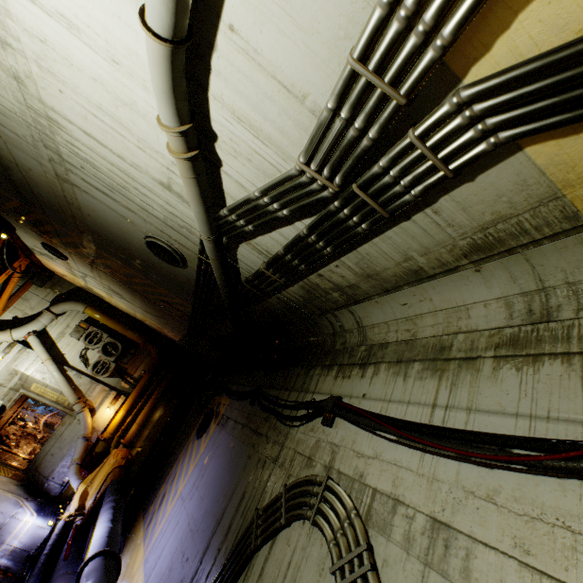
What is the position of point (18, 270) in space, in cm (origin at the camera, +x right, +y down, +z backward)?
(-1061, -81, -1192)

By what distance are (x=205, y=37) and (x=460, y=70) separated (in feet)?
5.47

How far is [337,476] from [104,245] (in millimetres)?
6882

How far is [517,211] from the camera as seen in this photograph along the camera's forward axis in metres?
2.11

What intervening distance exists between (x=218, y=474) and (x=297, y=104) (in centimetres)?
628

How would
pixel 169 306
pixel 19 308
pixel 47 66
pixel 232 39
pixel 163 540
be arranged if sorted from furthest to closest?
pixel 19 308 → pixel 169 306 → pixel 163 540 → pixel 47 66 → pixel 232 39

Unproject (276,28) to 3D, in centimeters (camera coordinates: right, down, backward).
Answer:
(-9, -161, -184)

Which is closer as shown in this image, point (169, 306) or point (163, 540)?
point (163, 540)

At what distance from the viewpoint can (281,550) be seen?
3.30 metres

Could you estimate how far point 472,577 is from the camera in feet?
5.96

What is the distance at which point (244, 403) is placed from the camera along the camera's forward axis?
22.9 feet

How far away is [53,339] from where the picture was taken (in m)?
13.3

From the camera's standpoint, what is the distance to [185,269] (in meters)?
6.06

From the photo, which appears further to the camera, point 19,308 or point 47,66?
point 19,308

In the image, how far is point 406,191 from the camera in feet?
7.37

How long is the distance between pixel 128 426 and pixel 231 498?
9.92m

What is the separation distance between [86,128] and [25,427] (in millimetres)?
19523

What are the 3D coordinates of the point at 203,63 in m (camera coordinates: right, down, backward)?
(-0.65, -1.69, -2.24)

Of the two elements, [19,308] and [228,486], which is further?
[19,308]

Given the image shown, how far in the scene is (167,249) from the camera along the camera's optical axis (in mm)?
5433

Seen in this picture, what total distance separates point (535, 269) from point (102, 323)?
16.0m

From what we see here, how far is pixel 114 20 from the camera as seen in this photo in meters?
2.27

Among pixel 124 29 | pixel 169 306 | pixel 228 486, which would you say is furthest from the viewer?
pixel 169 306
